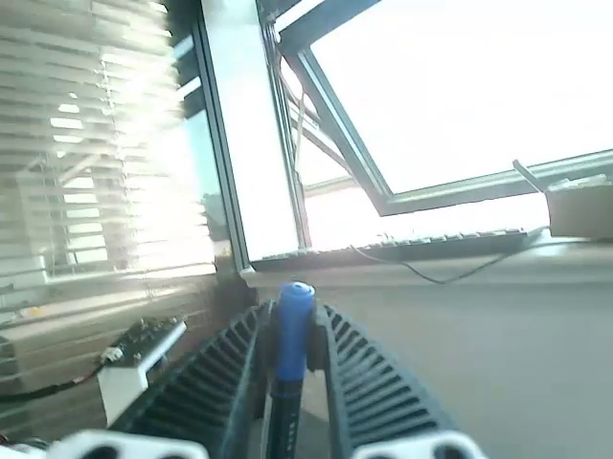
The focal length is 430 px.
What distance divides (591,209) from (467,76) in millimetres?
495

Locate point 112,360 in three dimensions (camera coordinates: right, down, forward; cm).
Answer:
(-10.0, 6.4, 21.3)

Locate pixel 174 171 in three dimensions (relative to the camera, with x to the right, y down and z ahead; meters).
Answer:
(-0.273, -0.112, 0.832)

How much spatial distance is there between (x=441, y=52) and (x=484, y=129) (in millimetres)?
172

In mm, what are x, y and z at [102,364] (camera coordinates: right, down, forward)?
(-105, 66, 213)

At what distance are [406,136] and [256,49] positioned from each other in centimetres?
39.7

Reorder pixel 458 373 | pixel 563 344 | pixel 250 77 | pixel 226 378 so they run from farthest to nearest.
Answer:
pixel 250 77, pixel 458 373, pixel 563 344, pixel 226 378

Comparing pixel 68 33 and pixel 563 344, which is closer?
pixel 563 344

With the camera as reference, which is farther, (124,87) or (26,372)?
(124,87)

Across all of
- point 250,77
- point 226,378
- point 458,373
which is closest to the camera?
point 226,378

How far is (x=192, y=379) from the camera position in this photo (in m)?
0.094

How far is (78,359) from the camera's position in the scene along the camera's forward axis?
0.667m

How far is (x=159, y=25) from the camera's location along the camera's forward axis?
0.863 metres

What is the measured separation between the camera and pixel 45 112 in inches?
27.48

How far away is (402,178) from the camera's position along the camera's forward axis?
1031 mm

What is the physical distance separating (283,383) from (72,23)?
847 mm

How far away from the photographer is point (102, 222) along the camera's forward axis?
727 millimetres

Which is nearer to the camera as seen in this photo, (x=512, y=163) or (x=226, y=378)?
(x=226, y=378)

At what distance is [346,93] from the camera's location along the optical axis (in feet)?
3.413

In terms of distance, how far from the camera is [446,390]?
570 millimetres

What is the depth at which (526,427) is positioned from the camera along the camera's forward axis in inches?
19.81

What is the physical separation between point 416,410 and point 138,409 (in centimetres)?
5.5

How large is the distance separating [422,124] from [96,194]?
65.8 cm
